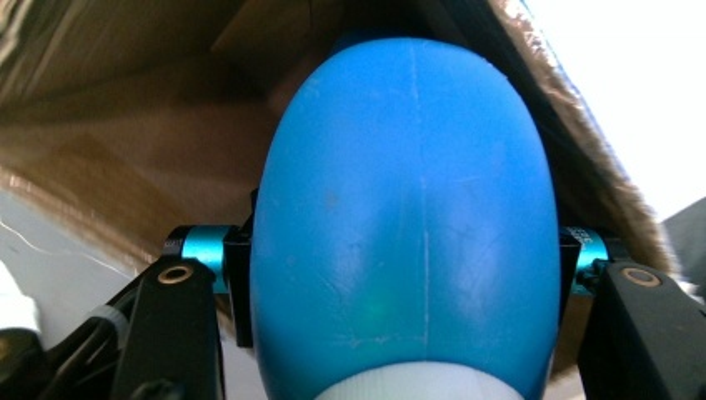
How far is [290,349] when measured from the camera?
0.212ft

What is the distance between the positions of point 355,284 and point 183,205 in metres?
0.072

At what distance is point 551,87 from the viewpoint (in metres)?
0.066

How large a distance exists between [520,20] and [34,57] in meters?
0.100

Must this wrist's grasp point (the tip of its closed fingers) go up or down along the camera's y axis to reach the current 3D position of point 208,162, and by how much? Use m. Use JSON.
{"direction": "up", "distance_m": 0.022}

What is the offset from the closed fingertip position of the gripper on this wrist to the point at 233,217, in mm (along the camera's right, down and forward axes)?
(-52, -1, 14)

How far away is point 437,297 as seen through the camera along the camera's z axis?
61 mm

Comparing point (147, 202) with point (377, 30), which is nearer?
point (147, 202)

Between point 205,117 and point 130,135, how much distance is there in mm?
48

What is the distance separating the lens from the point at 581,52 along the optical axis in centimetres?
21.4

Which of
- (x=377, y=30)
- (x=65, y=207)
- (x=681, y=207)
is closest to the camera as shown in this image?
(x=65, y=207)

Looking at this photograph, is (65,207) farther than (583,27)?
No

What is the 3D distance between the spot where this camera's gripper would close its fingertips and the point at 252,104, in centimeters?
13.4

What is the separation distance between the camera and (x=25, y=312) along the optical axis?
0.305 meters

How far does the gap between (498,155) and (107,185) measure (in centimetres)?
9.5

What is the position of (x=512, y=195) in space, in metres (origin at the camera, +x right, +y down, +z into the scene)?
(0.029, -0.001, 0.066)

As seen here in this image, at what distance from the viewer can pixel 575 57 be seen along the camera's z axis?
0.215 metres

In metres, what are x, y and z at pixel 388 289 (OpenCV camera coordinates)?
(0.006, 0.015, 0.062)

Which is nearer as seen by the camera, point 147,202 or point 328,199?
point 328,199

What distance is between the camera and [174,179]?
11.5 cm

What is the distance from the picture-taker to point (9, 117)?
0.083m

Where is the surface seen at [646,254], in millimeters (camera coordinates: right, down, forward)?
(58, 11, 71)

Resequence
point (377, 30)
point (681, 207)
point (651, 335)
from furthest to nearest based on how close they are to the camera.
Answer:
point (681, 207) → point (377, 30) → point (651, 335)

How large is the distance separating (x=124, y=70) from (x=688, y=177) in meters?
0.335

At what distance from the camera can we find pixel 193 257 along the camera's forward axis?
0.256 ft

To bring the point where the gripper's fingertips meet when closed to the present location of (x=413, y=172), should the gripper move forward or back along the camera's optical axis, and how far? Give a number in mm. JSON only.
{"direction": "back", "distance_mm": 48}
